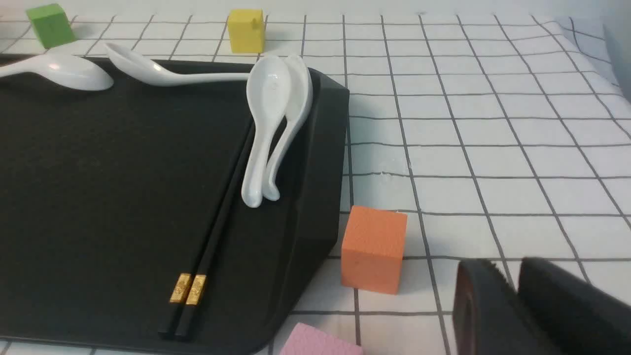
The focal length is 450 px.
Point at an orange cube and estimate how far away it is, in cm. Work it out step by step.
Pixel: (373, 249)
Opposite edges: (366, 290), (379, 209)
Apparent size = sqrt((379 - 366)^2 + (290 - 209)^2) = 82 px
Physical size ≈ 5.0 cm
Depth = focal length * physical size / apparent size = 450 * 5.0 / 82 = 27.4 cm
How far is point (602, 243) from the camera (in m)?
0.307
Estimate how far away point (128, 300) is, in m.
0.268
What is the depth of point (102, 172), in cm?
35.1
